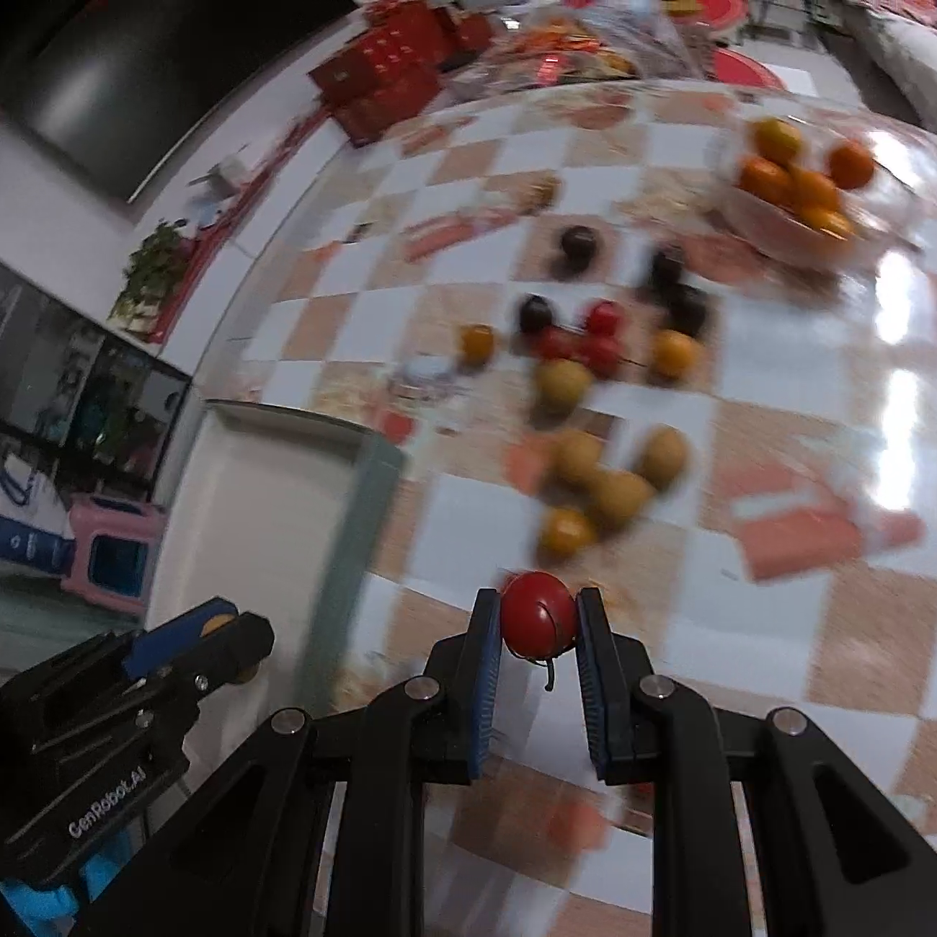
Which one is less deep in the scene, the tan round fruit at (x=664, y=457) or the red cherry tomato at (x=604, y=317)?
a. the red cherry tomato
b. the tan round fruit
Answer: b.
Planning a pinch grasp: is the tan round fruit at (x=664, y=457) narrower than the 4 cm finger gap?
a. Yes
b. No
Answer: a.
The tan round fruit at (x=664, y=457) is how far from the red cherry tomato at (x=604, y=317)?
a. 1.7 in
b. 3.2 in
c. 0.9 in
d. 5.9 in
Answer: b.
